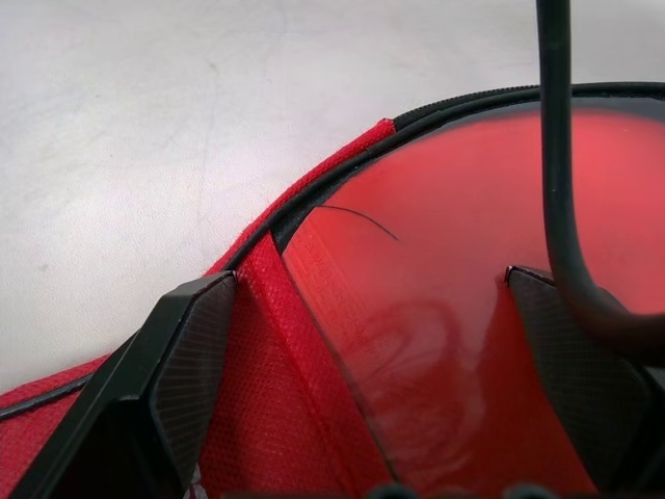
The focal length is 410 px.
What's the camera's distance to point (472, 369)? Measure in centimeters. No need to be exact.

9 cm

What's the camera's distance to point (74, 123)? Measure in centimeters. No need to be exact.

14 cm

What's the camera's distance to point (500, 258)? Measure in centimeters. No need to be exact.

10 cm

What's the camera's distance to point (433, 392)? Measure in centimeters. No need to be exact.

9 cm

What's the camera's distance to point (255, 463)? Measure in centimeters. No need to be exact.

8 cm

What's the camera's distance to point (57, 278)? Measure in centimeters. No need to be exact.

11 cm

